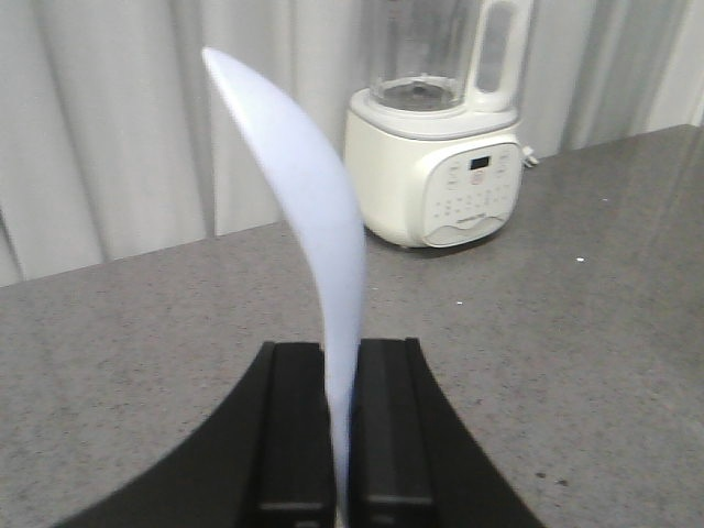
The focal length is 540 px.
distance from camera to the tabletop at (572,329) (cm)?
59.6 centimeters.
how far away is the spot at (608,205) from the camera in this shot
Give it in cm.
83.0 centimeters.
What is the depth value of the spoon at (319,209) (cm)?
9.6 centimeters.
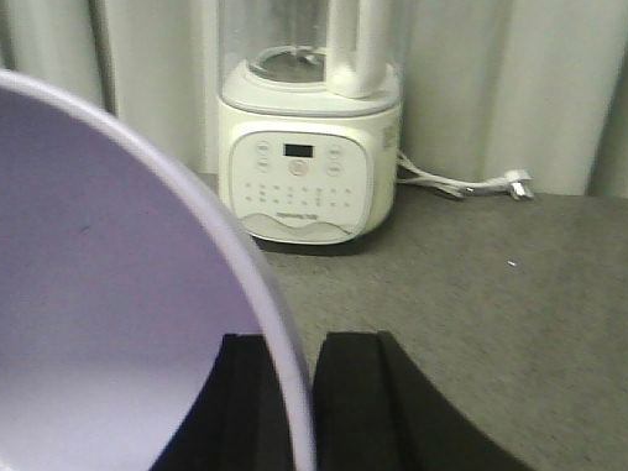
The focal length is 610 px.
distance from camera to the bowl at (58,308) (cm)?
15.4 centimeters.
how far away is the spot at (397,57) from the camera in this shot
Give it in cm.
66.1 centimeters.
What is the depth value of the spot at (45,465) (cm)?
15.6 centimeters.
